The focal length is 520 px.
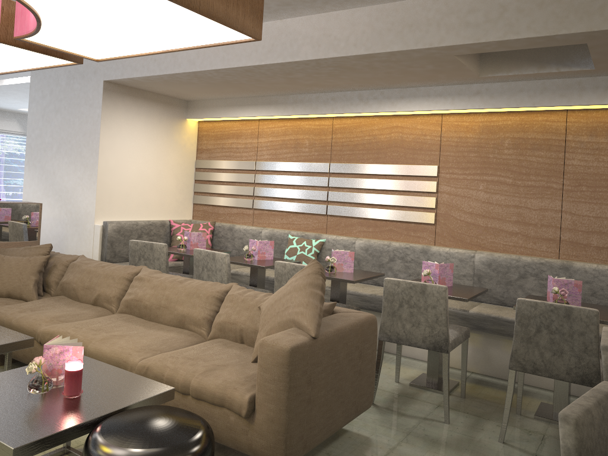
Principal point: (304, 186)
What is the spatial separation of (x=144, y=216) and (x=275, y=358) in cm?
369

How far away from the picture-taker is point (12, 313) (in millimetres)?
3237

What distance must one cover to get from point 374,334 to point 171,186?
3.62 metres

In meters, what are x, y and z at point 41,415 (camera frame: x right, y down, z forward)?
(-0.91, 0.79, 1.82)

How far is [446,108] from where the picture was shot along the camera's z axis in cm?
430

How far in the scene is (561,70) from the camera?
11.9 feet

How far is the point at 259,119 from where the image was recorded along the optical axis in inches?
219

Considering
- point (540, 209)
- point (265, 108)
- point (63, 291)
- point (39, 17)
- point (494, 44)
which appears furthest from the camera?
point (265, 108)

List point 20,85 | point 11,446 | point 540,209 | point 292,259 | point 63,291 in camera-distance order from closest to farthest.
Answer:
point 11,446, point 63,291, point 540,209, point 292,259, point 20,85

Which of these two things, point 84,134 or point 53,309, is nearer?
point 53,309

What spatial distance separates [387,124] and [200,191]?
92.7 inches

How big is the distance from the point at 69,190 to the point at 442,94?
12.0 feet

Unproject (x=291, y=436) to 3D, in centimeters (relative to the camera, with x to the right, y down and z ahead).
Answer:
(-5, 101, 211)

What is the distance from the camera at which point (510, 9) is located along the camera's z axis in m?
3.00

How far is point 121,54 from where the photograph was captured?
9.06 ft

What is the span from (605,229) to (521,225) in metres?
0.57

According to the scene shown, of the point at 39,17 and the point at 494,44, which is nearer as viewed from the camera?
the point at 39,17

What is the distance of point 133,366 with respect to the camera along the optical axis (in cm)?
255

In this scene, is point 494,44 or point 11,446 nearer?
point 11,446

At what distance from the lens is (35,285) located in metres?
3.64

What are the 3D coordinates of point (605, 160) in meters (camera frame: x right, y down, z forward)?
(2.20, -0.19, 3.83)

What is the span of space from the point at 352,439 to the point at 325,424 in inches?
17.4

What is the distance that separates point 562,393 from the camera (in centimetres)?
305
